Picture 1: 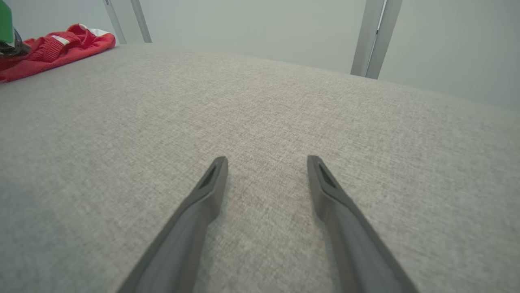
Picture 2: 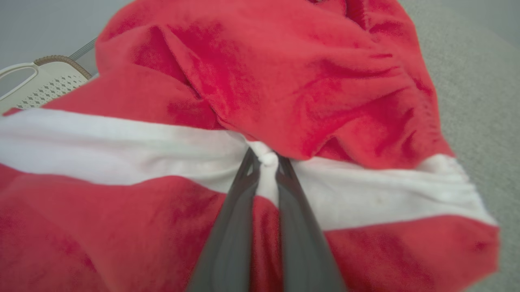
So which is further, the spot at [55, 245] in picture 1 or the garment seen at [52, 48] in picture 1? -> the garment seen at [52, 48] in picture 1
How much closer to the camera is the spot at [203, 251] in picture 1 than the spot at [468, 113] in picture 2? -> 35 mm
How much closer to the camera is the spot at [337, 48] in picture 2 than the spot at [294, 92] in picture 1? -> 100 mm
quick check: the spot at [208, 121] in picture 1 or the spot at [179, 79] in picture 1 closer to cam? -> the spot at [208, 121] in picture 1
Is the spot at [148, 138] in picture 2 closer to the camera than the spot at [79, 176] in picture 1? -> yes
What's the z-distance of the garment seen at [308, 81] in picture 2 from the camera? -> approx. 91 mm
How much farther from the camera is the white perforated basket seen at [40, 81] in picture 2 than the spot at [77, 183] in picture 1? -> 305 mm
